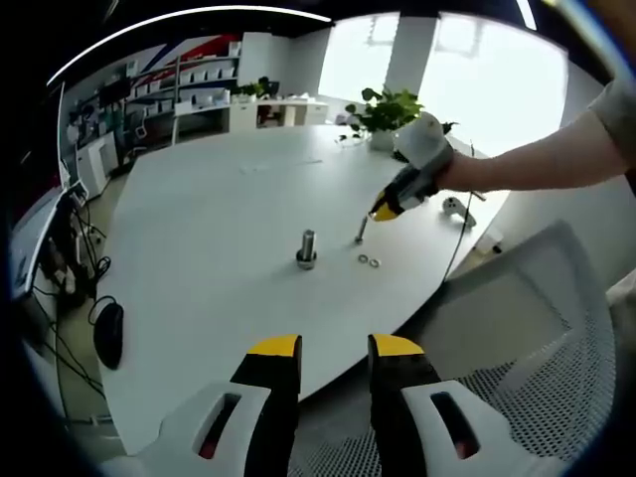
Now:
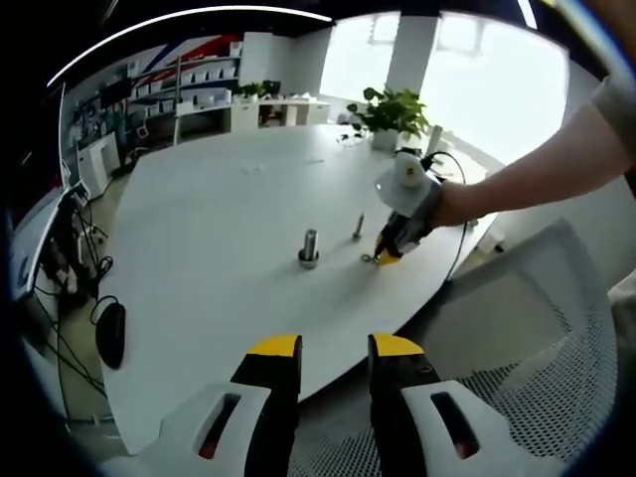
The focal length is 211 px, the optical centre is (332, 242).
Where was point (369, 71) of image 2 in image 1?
[367, 71]
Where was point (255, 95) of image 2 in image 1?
[254, 96]
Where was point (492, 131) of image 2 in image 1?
[490, 132]
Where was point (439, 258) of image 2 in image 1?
[437, 257]
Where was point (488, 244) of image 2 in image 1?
[486, 245]
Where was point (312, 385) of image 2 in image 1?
[312, 384]
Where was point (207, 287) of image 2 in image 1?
[206, 287]
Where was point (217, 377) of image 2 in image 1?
[216, 376]
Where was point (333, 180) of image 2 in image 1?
[331, 180]
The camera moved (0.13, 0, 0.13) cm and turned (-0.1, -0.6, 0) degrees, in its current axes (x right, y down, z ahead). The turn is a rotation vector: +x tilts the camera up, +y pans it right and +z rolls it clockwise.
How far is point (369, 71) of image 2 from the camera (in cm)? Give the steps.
In image 1: (367, 71)
Lens distortion: too large to triangulate
Depth ≈ 273.0 cm
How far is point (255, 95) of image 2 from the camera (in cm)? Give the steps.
In image 1: (254, 96)
Lens distortion: too large to triangulate
Depth ≈ 252.4 cm
